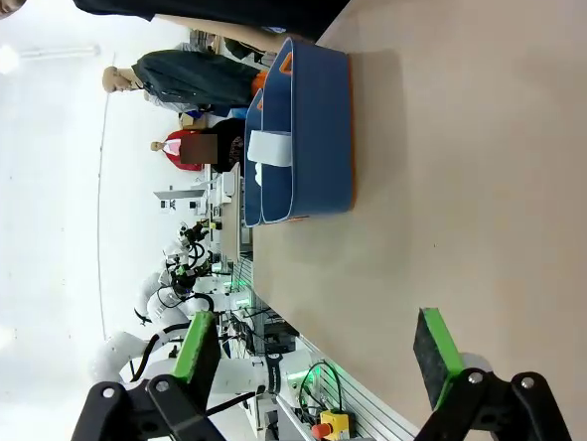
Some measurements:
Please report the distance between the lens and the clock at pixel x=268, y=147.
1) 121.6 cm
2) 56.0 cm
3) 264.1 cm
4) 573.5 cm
2)

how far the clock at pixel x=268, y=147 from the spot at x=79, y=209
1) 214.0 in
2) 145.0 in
1)

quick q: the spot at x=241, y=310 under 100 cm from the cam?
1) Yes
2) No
2)

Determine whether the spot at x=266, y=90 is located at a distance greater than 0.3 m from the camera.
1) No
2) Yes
2)

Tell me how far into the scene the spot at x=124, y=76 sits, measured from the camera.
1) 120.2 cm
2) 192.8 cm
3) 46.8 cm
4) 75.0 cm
2)

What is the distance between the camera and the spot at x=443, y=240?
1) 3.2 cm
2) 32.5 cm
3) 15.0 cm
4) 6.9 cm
2)

